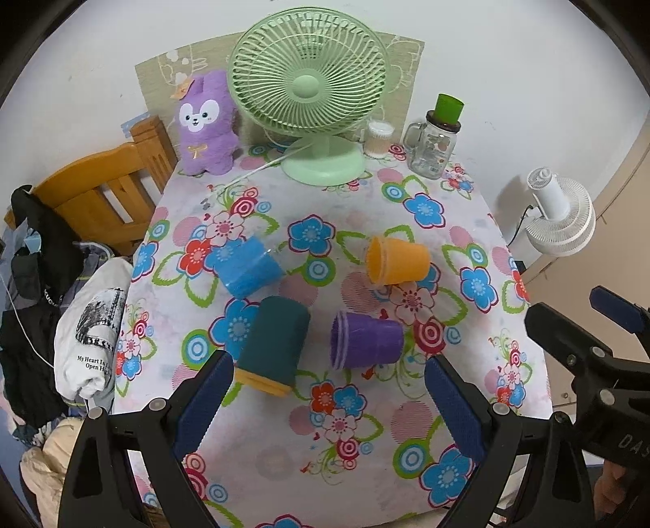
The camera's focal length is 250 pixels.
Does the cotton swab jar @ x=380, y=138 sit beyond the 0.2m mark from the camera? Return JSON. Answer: {"value": true}
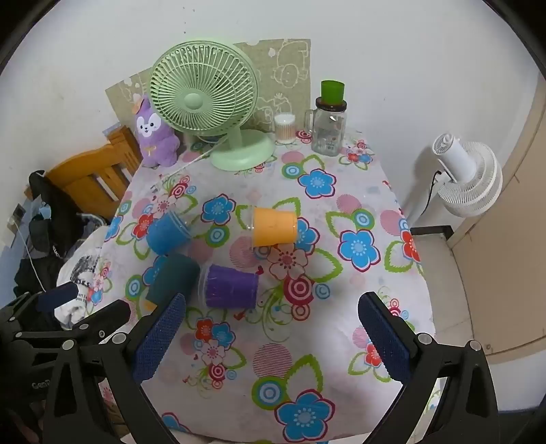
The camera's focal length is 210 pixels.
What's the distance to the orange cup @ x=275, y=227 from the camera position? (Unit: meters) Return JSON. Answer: {"value_m": 0.328}
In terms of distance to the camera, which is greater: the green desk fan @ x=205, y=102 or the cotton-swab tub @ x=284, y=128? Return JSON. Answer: {"value": "cotton-swab tub"}
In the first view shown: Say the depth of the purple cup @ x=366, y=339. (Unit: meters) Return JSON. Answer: {"value_m": 0.251}
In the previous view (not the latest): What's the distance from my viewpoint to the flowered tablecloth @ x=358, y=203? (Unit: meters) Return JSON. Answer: {"value_m": 0.425}
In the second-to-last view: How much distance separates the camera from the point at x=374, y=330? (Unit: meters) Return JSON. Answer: {"value_m": 0.258}
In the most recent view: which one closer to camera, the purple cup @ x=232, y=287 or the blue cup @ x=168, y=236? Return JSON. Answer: {"value": "purple cup"}
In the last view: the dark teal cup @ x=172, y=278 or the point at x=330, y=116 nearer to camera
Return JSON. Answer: {"value": "dark teal cup @ x=172, y=278"}
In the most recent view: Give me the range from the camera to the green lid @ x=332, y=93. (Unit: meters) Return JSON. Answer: {"value_m": 0.359}
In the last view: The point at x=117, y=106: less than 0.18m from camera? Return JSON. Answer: {"value": false}
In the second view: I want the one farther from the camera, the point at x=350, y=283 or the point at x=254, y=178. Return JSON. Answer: {"value": "point at x=254, y=178"}
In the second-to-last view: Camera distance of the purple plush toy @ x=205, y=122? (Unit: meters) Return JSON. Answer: {"value_m": 0.359}
